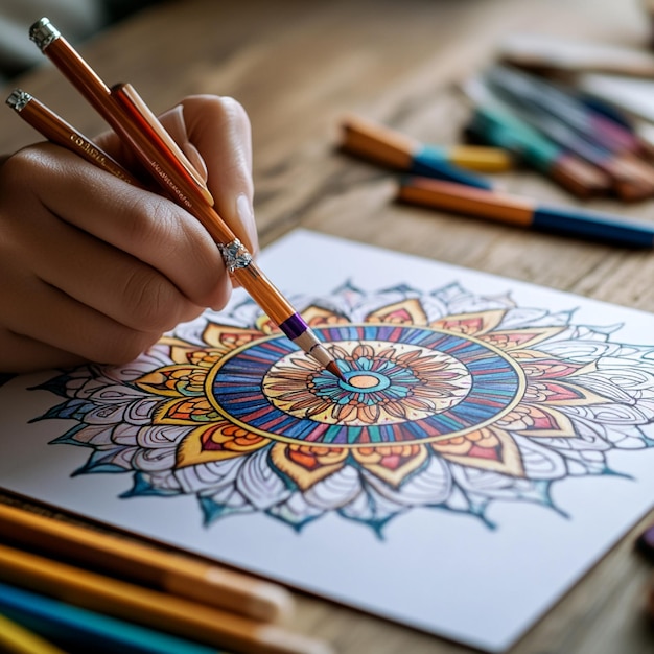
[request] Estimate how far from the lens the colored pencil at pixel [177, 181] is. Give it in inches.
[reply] 19.6
